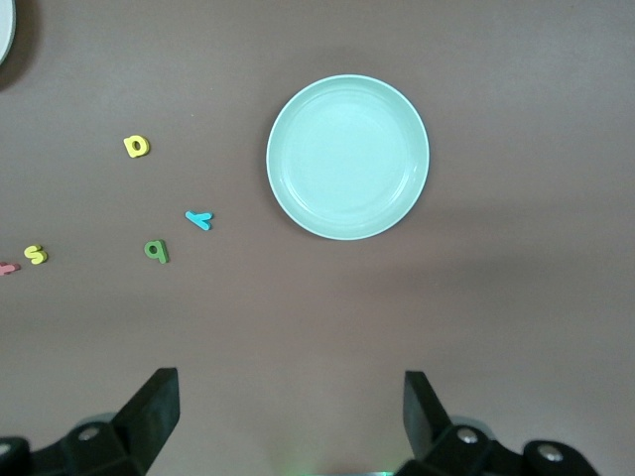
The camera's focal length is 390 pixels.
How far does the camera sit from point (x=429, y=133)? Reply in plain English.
Looks like 485 millimetres.

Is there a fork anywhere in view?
No, there's no fork.

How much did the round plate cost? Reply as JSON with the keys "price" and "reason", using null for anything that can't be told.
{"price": null, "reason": "The photo doesn't show what the plate cost."}

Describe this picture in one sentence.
A round pale turquoise plate and several small colorful letter-shaped pieces lie on a plain grayish-brown surface, with the edge of another light-colored object at the top left and two black gripper fingers at the bottom.

